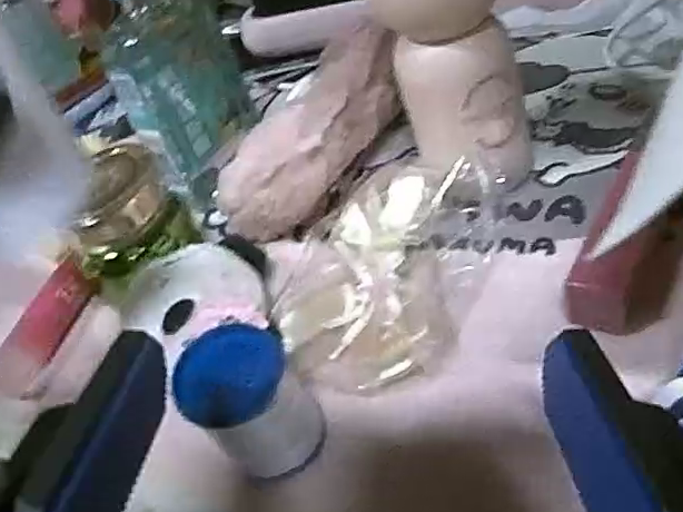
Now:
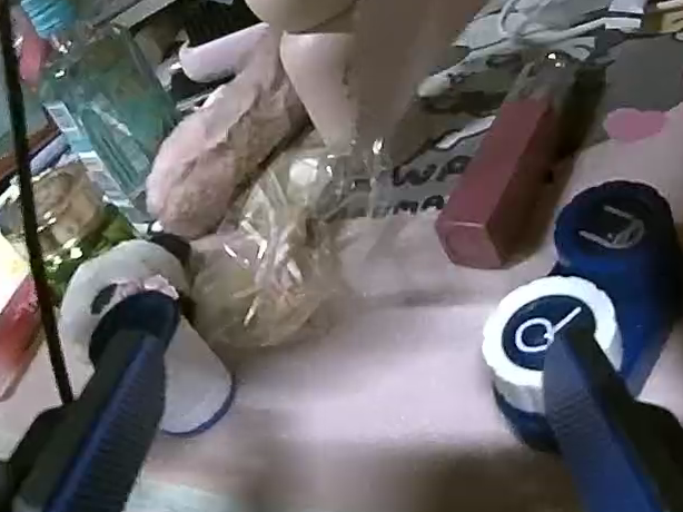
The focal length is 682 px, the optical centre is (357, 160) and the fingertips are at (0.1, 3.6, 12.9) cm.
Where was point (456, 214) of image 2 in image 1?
[587, 275]
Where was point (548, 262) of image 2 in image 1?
[682, 340]
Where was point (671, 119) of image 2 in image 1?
out of view
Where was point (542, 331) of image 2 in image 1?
out of view
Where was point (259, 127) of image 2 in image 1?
[350, 130]
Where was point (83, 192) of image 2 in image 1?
[150, 181]
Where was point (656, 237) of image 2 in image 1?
out of view
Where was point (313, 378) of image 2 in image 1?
[415, 431]
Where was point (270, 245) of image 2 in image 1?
[370, 274]
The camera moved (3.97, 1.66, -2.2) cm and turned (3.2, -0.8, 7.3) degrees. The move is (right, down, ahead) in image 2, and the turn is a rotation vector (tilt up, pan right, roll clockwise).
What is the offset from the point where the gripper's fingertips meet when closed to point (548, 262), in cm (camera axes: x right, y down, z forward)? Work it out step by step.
In image 1: (682, 340)
Lens distortion: too large to triangulate
Depth: about 18.5 cm
Right of the camera: about 5.4 cm
Down from the camera: about 2.9 cm
Offset = (right, down, depth) - fingertips = (5.4, 2.9, 18.5) - (0.1, 3.6, 12.9) = (5.3, -0.7, 5.6) cm
Would the fingertips close on that exact spot? no
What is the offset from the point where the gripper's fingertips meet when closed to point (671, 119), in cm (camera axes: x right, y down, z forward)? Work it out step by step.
In image 1: out of view, so can't triangulate
Depth: about 20.9 cm
Right of the camera: about 10.4 cm
Down from the camera: about -1.3 cm
Offset = (right, down, depth) - fingertips = (10.4, -1.3, 20.9) - (0.1, 3.6, 12.9) = (10.3, -4.9, 8.0) cm
Would the fingertips close on that exact spot? no
